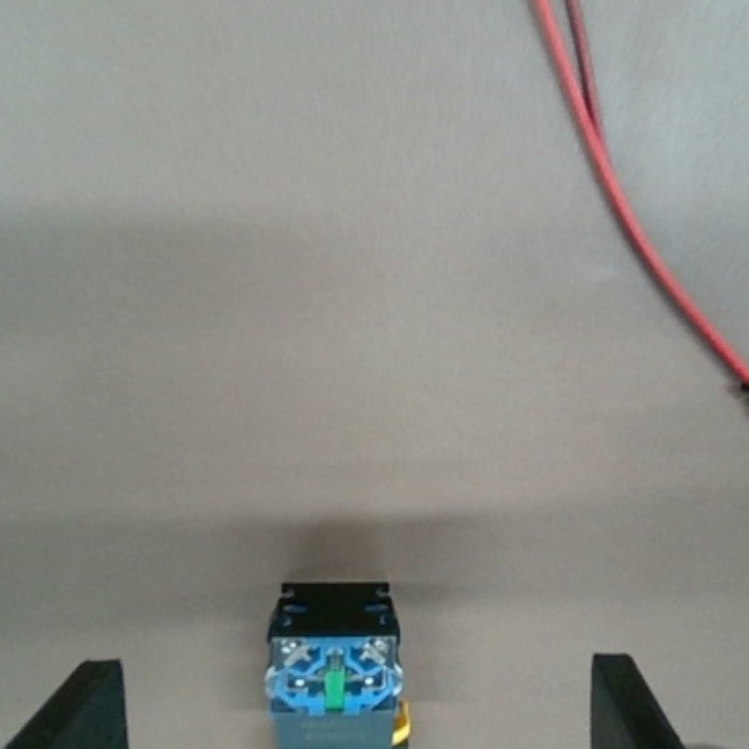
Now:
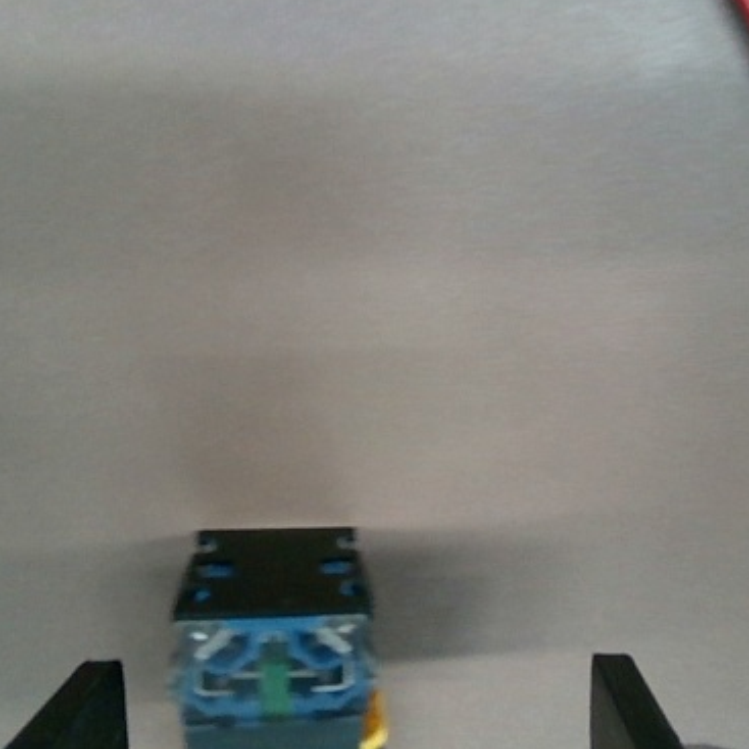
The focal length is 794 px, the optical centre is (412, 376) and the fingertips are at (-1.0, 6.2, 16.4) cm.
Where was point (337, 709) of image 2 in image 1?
[377, 704]
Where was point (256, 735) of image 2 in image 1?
[322, 721]
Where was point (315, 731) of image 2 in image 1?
[361, 720]
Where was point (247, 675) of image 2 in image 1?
[316, 678]
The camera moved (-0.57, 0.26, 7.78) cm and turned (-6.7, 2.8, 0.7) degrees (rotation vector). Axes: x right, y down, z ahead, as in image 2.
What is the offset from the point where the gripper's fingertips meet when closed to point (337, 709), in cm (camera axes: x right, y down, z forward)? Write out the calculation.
In image 1: (377, 704)
Lens distortion: small
Without the rotation = (377, 704) rotated by (6.7, -2.8, -0.7) degrees = (343, 601)
Disparity in y = 601 − 709 = -108 px
Pixels from centre = 601 − 376 = 225 px
Depth = (focal length × move down − pixels from centre × move ahead) ÷ disparity = (794 × 0.26 − 225 × 7.78) ÷ (-108) = (206.44 − 1750.5) ÷ (-108) = -1544.06 ÷ (-108) = 14.3 cm
Right of the camera = (x − centre x) × depth ÷ focal length = (337 − 412) × 14.3 ÷ 794 = -1.4 cm
Down from the camera = (y − centre y) × depth ÷ focal length = (709 − 376) × 14.3 ÷ 794 = 6.0 cm
Offset = (right, down, depth) − fingertips = (-1.4, 6.0, 14.3) − (-1.0, 6.2, 16.4) = (-0.4, -0.2, -2.1) cm
Between the fingers? yes
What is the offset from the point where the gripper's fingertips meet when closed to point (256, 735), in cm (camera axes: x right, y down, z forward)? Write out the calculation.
In image 1: (322, 721)
Lens distortion: small
Without the rotation = (322, 721) rotated by (6.7, -2.8, -0.7) degrees = (291, 619)
Disparity in y = 619 − 735 = -116 px
Pixels from centre = 619 − 376 = 243 px
Depth = (focal length × move down − pixels from centre × move ahead) ÷ disparity = (794 × 0.26 − 243 × 7.78) ÷ (-116) = (206.44 − 1890.54) ÷ (-116) = -1684.1 ÷ (-116) = 14.5 cm
Right of the camera = (x − centre x) × depth ÷ focal length = (256 − 412) × 14.5 ÷ 794 = -2.8 cm
Down from the camera = (y − centre y) × depth ÷ focal length = (735 − 376) × 14.5 ÷ 794 = 6.6 cm
Offset = (right, down, depth) − fingertips = (-2.8, 6.6, 14.5) − (-1.0, 6.2, 16.4) = (-1.8, 0.4, -1.9) cm
Between the fingers? yes
